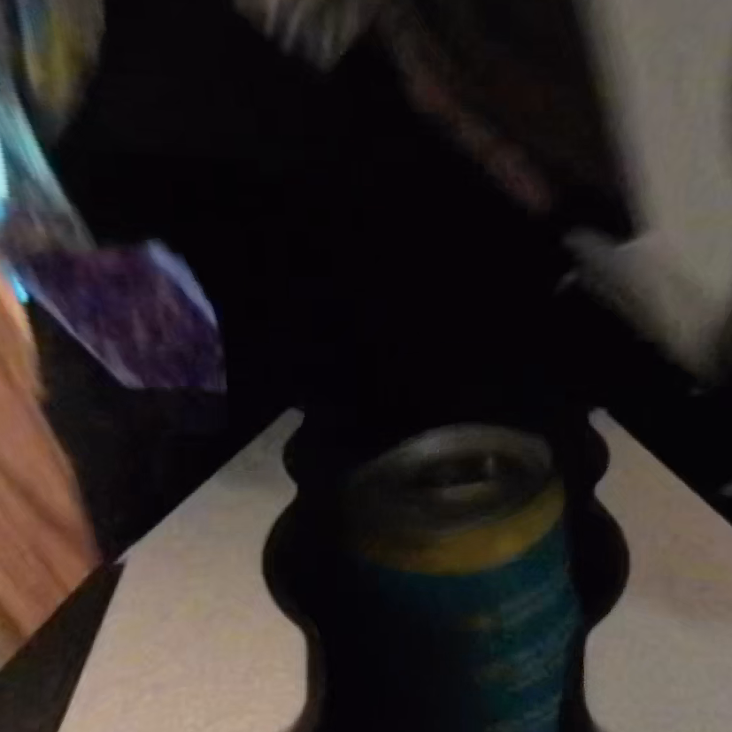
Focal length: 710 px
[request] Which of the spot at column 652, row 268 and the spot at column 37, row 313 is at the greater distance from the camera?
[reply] That would be the spot at column 37, row 313.
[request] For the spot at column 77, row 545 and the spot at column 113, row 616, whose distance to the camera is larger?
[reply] the spot at column 77, row 545
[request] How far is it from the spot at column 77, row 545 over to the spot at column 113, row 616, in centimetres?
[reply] About 71.5 cm apart.
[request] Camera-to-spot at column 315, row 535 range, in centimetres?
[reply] I'd say 12.1 cm.
